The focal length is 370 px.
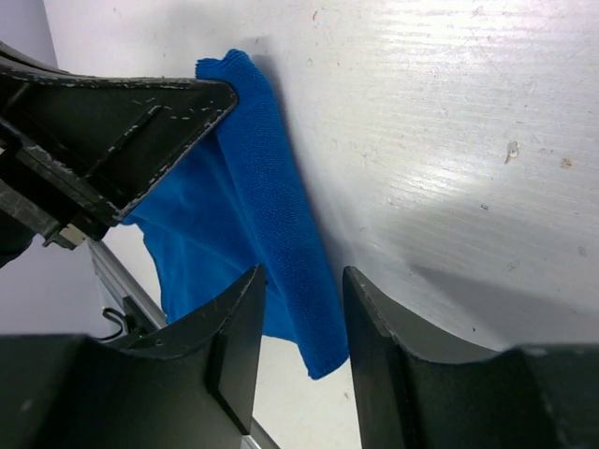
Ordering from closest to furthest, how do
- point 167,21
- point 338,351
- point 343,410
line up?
1. point 338,351
2. point 343,410
3. point 167,21

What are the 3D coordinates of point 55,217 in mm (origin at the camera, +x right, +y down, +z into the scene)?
(-105, -5, 152)

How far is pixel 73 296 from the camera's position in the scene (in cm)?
68.9

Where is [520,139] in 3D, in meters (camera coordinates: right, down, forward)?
(0.065, -0.028, 0.111)

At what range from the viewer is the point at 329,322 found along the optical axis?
0.178 metres

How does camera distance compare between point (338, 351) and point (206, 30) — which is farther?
point (206, 30)

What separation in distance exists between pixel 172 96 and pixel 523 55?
0.141 metres

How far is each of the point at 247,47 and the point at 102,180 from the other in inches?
4.02

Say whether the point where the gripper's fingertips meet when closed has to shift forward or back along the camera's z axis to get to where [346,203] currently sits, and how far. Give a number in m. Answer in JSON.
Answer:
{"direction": "forward", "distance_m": 0.024}

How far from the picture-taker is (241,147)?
0.182 metres

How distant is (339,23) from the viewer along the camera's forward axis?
14.9 centimetres

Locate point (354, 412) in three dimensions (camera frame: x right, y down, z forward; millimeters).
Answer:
(27, 106, 212)

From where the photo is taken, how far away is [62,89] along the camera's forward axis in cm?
15.6

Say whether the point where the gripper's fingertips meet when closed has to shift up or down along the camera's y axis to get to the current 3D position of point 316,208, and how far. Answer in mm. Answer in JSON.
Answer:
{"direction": "up", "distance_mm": 29}

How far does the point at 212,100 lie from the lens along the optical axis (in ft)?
0.574

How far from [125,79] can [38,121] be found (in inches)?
1.62

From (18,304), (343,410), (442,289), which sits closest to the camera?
(442,289)

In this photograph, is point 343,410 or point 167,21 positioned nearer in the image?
point 343,410

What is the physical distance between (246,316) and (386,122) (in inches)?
3.65

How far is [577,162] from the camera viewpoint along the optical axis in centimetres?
10.2

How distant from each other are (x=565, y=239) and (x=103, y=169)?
185 mm

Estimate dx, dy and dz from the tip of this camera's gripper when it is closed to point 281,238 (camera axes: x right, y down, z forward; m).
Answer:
(-0.011, -0.014, 0.032)

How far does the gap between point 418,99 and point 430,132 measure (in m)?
0.013

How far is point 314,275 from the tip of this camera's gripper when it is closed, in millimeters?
32

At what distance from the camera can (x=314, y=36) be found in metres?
0.161

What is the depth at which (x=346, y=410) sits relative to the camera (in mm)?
217
